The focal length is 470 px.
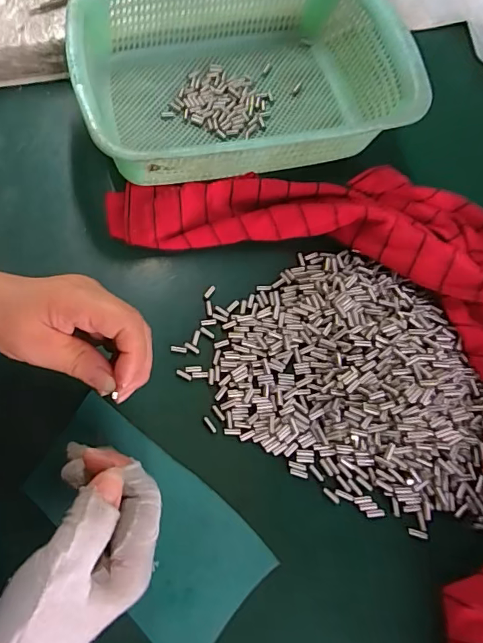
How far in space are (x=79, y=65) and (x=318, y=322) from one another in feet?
0.985

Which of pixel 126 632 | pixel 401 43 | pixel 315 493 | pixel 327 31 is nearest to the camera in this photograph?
pixel 126 632

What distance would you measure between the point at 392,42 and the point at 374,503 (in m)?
0.406

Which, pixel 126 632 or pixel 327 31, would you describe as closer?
pixel 126 632

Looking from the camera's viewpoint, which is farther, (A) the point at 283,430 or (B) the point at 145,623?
(A) the point at 283,430

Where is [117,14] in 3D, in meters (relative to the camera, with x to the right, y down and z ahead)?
(-0.128, -0.310, 0.444)

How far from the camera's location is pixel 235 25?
50.3 cm

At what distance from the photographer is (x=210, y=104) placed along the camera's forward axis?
485 millimetres

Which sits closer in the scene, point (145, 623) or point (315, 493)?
point (145, 623)

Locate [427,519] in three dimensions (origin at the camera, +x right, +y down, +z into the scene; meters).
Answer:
(0.126, 0.143, 0.385)

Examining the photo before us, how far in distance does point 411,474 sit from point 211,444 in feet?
0.483

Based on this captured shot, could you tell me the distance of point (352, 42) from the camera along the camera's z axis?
0.506 meters

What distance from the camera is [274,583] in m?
0.350

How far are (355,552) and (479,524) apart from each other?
0.094m

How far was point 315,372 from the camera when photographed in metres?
0.409

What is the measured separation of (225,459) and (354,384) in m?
0.117

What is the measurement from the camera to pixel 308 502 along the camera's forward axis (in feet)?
1.226

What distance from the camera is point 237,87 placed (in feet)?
1.635

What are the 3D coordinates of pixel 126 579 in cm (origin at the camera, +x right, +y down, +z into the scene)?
(-6.3, 13.5, 24.1)

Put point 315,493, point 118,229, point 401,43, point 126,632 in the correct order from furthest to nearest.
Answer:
point 401,43, point 118,229, point 315,493, point 126,632

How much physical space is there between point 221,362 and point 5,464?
19.1 cm

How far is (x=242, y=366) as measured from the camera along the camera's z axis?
15.61 inches

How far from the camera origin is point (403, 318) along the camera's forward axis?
1.386 ft
